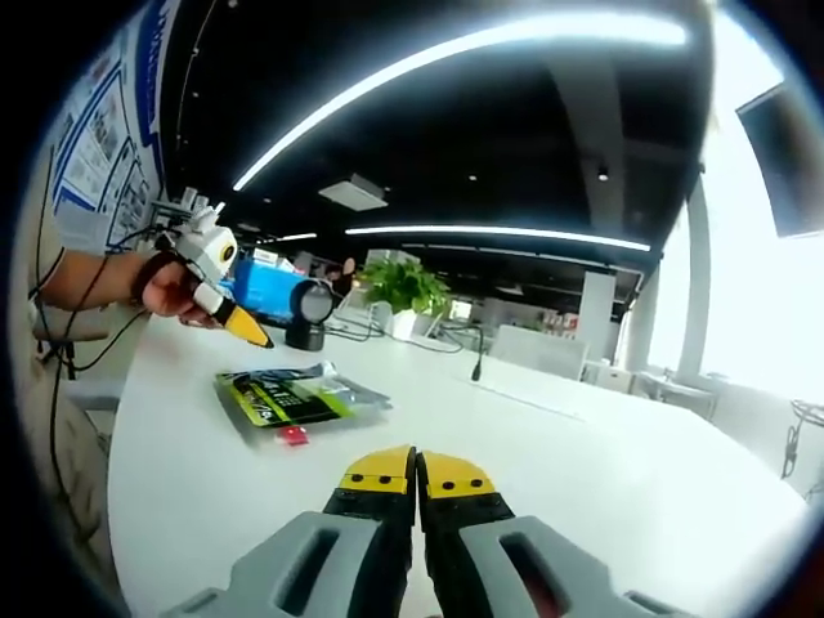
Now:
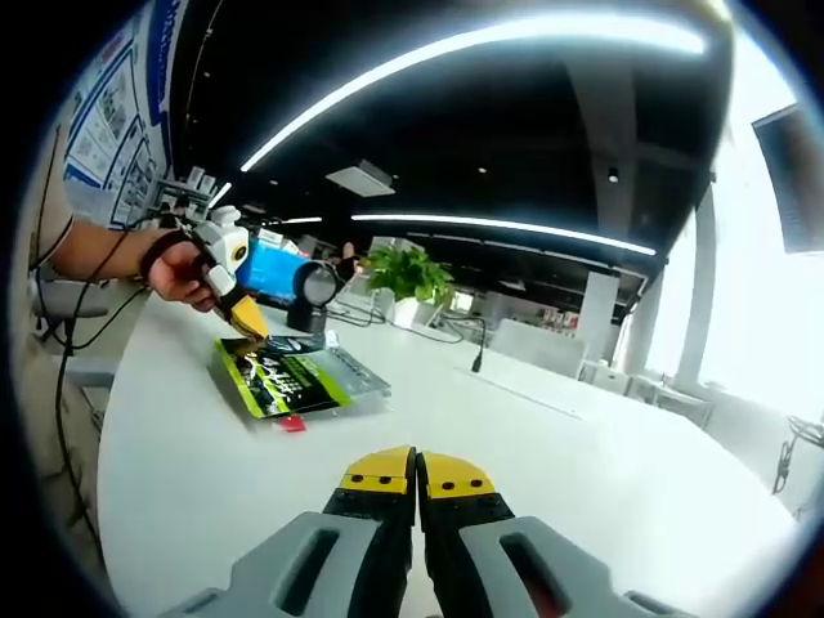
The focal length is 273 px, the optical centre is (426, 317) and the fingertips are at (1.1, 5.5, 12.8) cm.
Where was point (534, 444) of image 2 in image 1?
[534, 449]
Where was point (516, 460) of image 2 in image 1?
[515, 465]
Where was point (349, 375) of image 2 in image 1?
[348, 388]
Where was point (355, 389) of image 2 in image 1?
[355, 402]
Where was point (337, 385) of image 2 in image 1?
[337, 399]
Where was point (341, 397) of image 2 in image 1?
[342, 409]
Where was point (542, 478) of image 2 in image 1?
[541, 482]
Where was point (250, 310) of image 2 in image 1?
[247, 324]
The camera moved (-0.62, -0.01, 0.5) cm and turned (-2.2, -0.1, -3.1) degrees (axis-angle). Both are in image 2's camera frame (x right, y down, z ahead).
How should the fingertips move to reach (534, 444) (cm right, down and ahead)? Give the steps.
Same point in image 1: (534, 449)
Lens distortion: too large to triangulate
Depth by eye ≈ 26.7 cm
Right of the camera ≈ 12.2 cm
Down from the camera ≈ 14.4 cm
From the fingertips = (right, down, depth) − fingertips = (12.2, 14.4, 26.7) − (1.1, 5.5, 12.8) = (11.1, 8.9, 13.9) cm
Would the fingertips close on that exact spot? no
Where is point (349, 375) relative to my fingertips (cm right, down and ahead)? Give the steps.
Same point in image 1: (348, 388)
Lens distortion: small
Without the rotation = (348, 388) rotated by (2.2, 0.1, 3.1) degrees = (346, 373)
Parallax in x = 346 − 349 = -3 px, too small to triangulate
Depth by eye ≈ 26.8 cm
Right of the camera ≈ -7.9 cm
Down from the camera ≈ 6.0 cm
From the fingertips = (right, down, depth) − fingertips = (-7.9, 6.0, 26.8) − (1.1, 5.5, 12.8) = (-9.0, 0.5, 14.0) cm
Would the fingertips close on that exact spot? no
